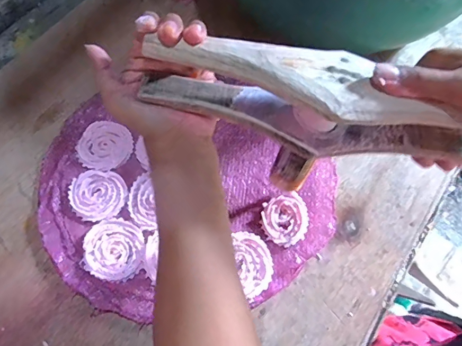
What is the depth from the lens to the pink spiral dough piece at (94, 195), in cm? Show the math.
Edge pixels: (67, 192), (128, 192)
True span across the view ≈ 7.7 cm
Span in pixels = 128 - 67 = 61 px
Focal length ≈ 400 px
Depth = focal length * true span / span in pixels = 400 * 7.7 / 61 = 50.5 cm
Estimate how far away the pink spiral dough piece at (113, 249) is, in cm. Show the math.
Edge pixels: (114, 217), (114, 281)
True span across the view ≈ 7.5 cm
Span in pixels = 281 - 217 = 64 px
Depth = focal length * true span / span in pixels = 400 * 7.5 / 64 = 46.9 cm
